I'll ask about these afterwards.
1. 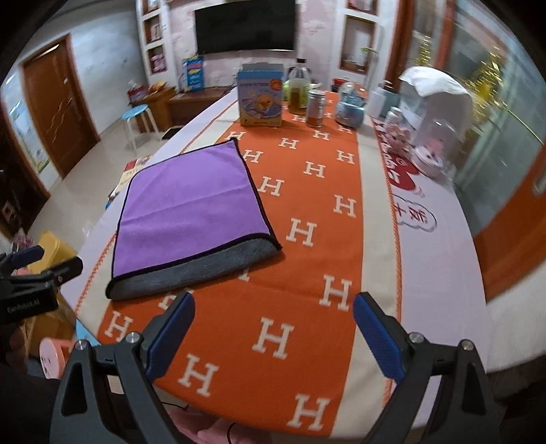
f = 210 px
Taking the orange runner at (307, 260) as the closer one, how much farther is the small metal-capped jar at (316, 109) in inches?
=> 7.9 in
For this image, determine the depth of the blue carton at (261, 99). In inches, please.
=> 19.2 in
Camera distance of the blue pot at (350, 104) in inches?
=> 21.0 in
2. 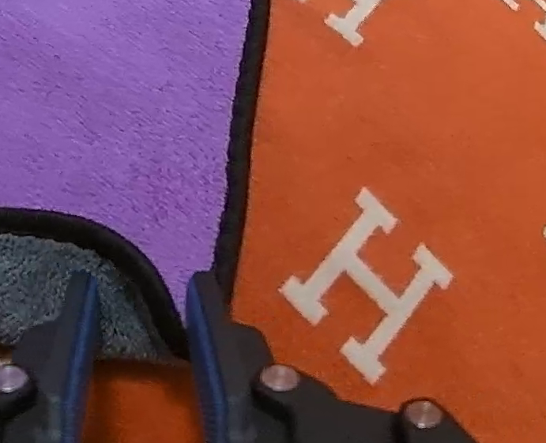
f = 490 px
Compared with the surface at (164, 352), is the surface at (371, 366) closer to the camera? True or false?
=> false
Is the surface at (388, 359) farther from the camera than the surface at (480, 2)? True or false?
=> false
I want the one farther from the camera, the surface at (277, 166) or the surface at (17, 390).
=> the surface at (277, 166)
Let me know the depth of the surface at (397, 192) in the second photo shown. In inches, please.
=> 6.6 in
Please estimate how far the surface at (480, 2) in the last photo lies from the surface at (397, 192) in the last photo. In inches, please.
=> 4.4 in
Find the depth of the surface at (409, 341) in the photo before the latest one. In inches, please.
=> 2.7 in
